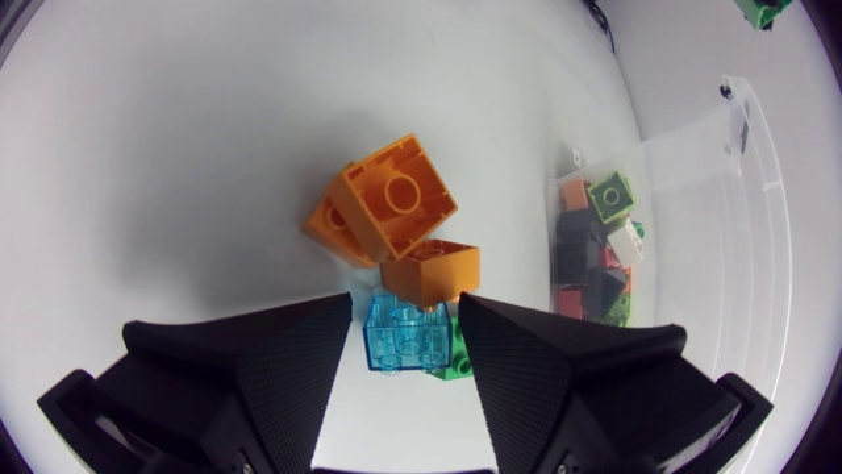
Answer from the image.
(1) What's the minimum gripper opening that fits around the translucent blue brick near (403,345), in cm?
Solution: About 3.6 centimeters
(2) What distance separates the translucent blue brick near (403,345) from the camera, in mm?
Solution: About 114 millimeters
